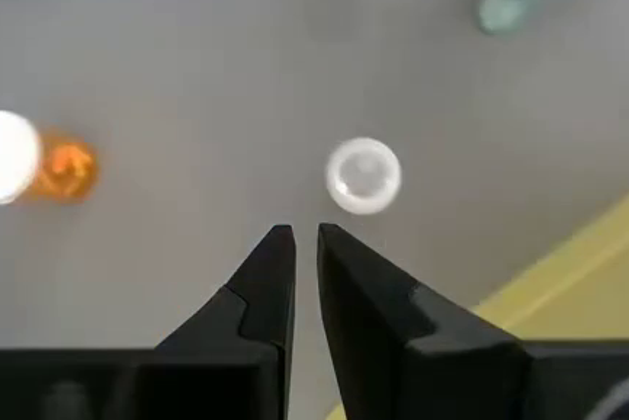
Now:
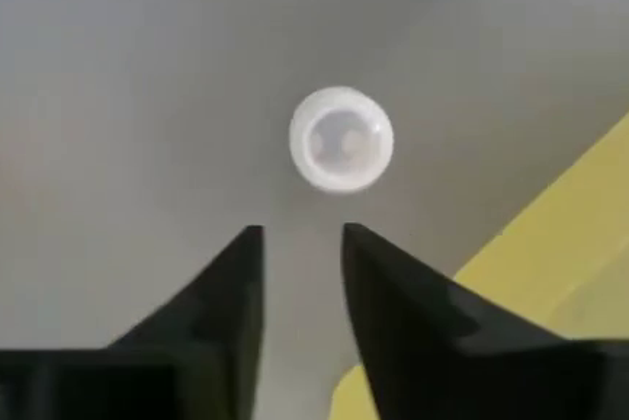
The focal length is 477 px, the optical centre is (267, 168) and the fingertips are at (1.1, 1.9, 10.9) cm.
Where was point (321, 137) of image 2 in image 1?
[348, 170]
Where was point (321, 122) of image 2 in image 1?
[350, 159]
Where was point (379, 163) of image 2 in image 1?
[389, 195]
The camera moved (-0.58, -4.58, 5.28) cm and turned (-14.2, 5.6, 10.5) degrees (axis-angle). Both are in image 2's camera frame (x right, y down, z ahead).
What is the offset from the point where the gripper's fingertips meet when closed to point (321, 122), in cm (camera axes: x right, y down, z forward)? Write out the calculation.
Same point in image 1: (350, 159)
Lens distortion: small
Corrected for the turn = (350, 159) rotated by (14.2, -5.6, -10.5) degrees = (291, 28)
Disparity in y = 28 - 122 = -94 px
Pixels from centre = 28 - 168 = -140 px
Depth = (focal length · move down - pixels from centre · move ahead) / disparity = (477 · (-4.58) - (-140) · 5.28) / (-94) = (-2184.66 - (-739.2)) / (-94) = -1445.46 / (-94) = 15.4 cm
Right of the camera = (x - centre x) · depth / focal length = (321 - 267) · 15.4 / 477 = 1.7 cm
Down from the camera = (y - centre y) · depth / focal length = (122 - 168) · 15.4 / 477 = -1.5 cm
Offset = (right, down, depth) - fingertips = (1.7, -1.5, 15.4) - (1.1, 1.9, 10.9) = (0.6, -3.4, 4.5) cm
Is that point where the fingertips would close? no
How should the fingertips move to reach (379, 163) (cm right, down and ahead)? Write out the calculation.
Same point in image 1: (389, 195)
Lens distortion: small
Corrected for the turn = (389, 195) rotated by (14.2, -5.6, -10.5) degrees = (335, 58)
Disparity in y = 58 - 163 = -105 px
Pixels from centre = 58 - 168 = -110 px
Depth = (focal length · move down - pixels from centre · move ahead) / disparity = (477 · (-4.58) - (-110) · 5.28) / (-105) = (-2184.66 - (-580.8)) / (-105) = -1603.86 / (-105) = 15.3 cm
Right of the camera = (x - centre x) · depth / focal length = (379 - 267) · 15.3 / 477 = 3.6 cm
Down from the camera = (y - centre y) · depth / focal length = (163 - 168) · 15.3 / 477 = -0.2 cm
Offset = (right, down, depth) - fingertips = (3.6, -0.2, 15.3) - (1.1, 1.9, 10.9) = (2.5, -2.1, 4.4) cm
Is that point where the fingertips would close? no
